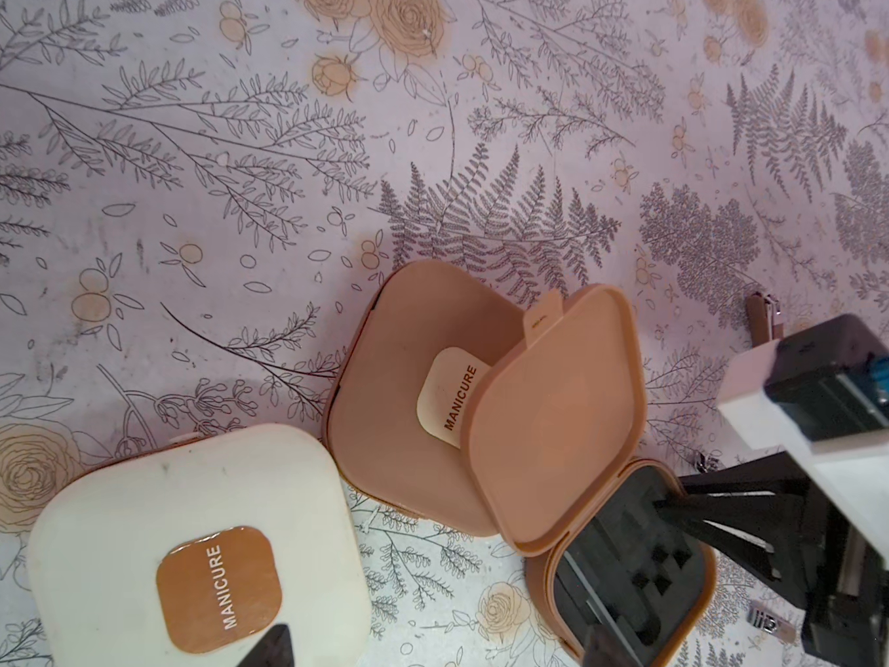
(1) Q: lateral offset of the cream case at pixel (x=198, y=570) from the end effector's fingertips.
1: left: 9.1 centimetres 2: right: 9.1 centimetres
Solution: 1: left: 9.1 centimetres
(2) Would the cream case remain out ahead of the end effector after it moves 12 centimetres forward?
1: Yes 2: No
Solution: 2: No
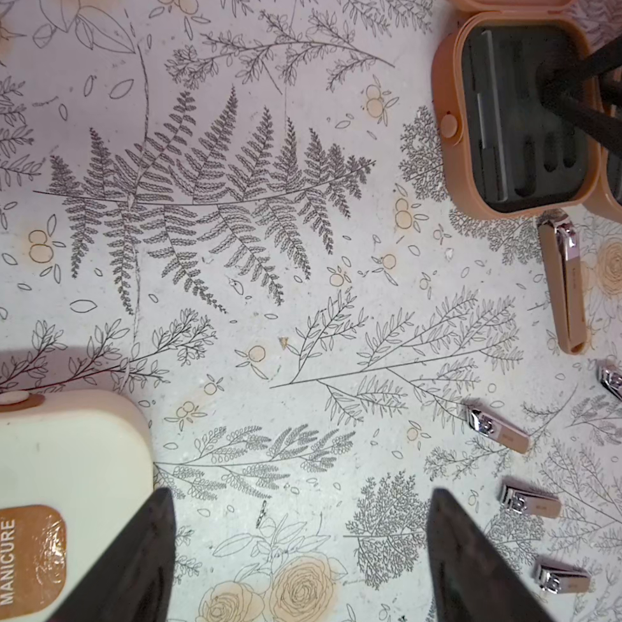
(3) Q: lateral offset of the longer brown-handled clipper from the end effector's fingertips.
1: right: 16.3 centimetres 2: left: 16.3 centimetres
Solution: 1: right: 16.3 centimetres
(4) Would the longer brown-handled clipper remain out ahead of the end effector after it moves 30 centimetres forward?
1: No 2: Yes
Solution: 1: No
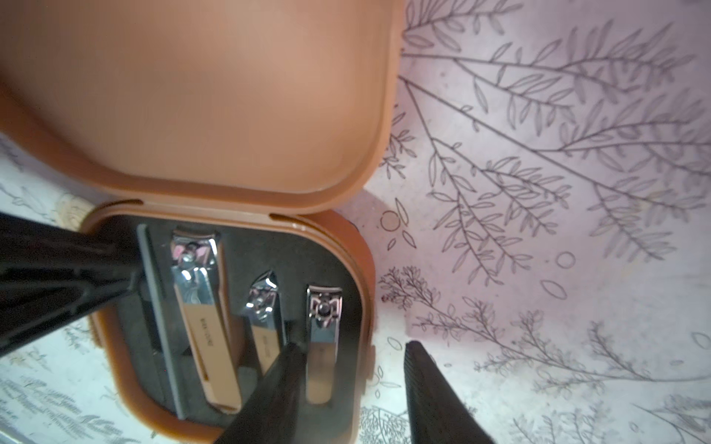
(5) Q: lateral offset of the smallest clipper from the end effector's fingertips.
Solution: Left: 1.1 centimetres
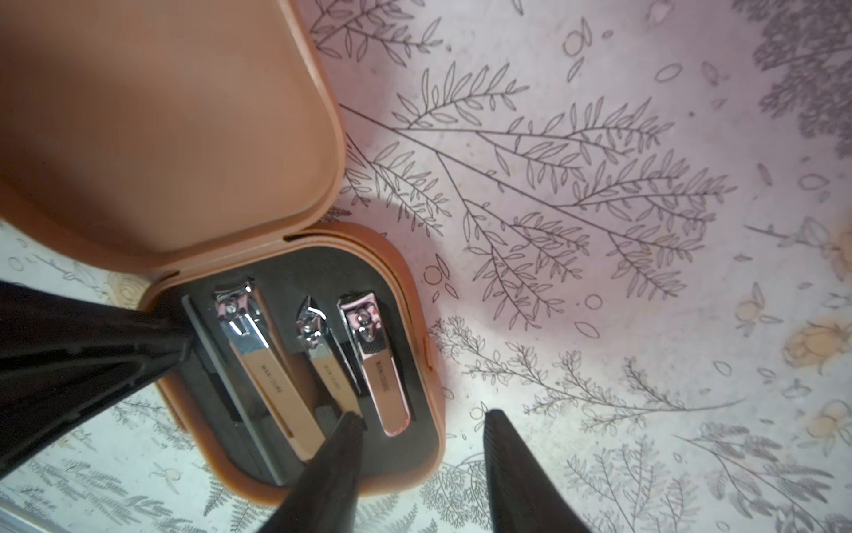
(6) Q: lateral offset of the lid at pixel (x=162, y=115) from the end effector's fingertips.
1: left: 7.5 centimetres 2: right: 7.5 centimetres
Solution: 1: left: 7.5 centimetres
